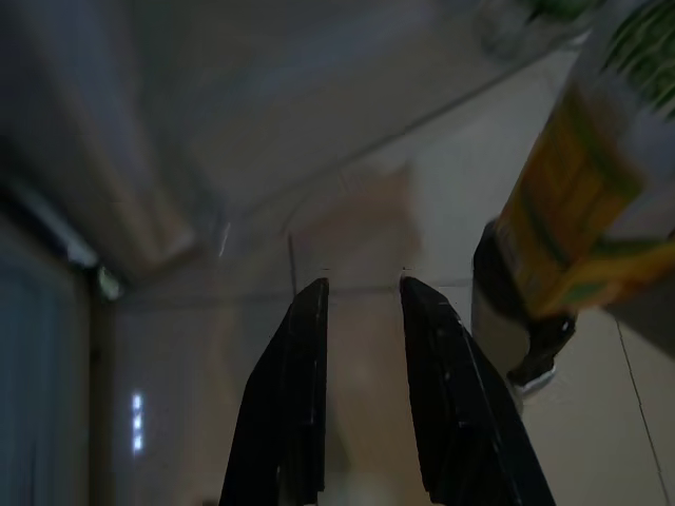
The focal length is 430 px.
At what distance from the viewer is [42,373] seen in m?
0.371

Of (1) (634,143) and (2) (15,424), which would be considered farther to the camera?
(2) (15,424)

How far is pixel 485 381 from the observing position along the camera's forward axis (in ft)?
0.241

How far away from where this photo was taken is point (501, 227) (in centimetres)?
29.0

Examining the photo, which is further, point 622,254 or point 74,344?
point 74,344

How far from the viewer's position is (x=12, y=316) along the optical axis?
330mm

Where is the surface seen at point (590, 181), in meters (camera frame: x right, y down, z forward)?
(0.110, -0.030, 0.186)

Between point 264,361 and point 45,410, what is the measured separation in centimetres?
40.0

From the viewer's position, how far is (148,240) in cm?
41.2

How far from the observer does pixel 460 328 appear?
8.3 centimetres

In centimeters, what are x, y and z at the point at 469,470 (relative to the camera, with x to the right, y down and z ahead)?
(2.1, 3.5, 6.8)

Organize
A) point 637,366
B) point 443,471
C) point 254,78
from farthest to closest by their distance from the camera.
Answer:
point 637,366, point 254,78, point 443,471

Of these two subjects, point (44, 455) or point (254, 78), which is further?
point (44, 455)

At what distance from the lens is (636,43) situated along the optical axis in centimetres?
14.3

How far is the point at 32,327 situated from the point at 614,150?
43.2 centimetres

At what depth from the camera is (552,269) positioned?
0.235 m

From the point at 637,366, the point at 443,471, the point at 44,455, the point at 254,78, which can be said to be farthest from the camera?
the point at 637,366

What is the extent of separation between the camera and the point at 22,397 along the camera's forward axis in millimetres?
338

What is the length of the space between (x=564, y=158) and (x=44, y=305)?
1.396 ft

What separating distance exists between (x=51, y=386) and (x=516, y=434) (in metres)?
0.443

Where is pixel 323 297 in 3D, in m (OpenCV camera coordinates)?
(-0.004, 0.011, 0.096)

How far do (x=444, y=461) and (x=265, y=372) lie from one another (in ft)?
0.113

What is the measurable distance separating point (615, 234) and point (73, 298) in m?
0.482
